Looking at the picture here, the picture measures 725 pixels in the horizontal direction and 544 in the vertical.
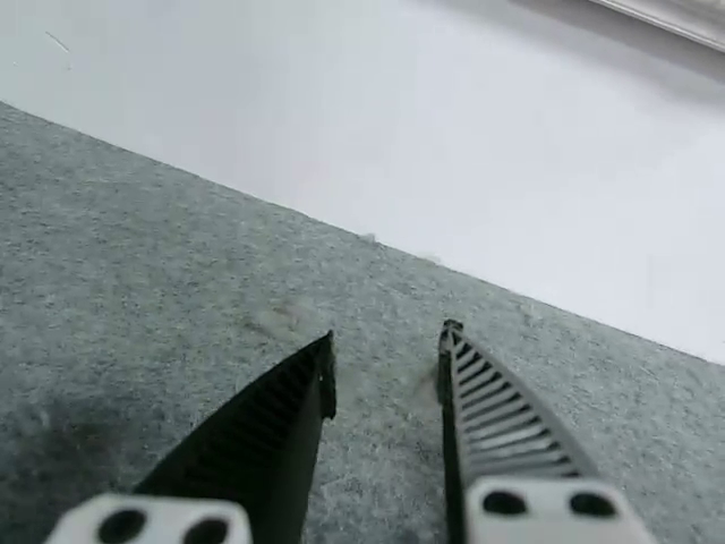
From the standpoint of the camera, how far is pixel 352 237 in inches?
18.18

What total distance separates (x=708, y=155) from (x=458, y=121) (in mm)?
193

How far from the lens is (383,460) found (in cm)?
26.6

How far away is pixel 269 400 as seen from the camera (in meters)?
0.108

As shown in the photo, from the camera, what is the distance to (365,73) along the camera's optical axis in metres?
0.402

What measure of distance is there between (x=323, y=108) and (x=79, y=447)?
30.3 centimetres

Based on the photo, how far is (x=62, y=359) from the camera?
25.6cm

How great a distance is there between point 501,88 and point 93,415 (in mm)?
347

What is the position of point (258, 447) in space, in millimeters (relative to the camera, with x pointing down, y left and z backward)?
(32, 19, -95)

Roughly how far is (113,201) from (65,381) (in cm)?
18.4

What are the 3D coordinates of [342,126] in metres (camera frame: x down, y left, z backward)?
(-0.122, 0.016, -0.425)

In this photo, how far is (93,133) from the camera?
466 mm

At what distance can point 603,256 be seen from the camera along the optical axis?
1.464 ft

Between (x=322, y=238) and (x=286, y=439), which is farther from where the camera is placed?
(x=322, y=238)

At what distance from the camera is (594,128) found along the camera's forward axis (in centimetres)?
39.7

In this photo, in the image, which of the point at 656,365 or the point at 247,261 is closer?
the point at 247,261

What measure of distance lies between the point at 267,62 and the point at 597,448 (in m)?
0.370

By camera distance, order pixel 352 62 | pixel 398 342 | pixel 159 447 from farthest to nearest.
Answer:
pixel 352 62, pixel 398 342, pixel 159 447

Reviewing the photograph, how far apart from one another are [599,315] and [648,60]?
0.219 metres

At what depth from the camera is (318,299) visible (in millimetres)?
366

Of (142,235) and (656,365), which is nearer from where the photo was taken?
(142,235)

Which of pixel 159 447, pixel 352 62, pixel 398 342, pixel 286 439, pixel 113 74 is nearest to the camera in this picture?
pixel 286 439

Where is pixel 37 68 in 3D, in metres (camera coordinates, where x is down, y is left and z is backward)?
(-0.178, 0.282, -0.444)
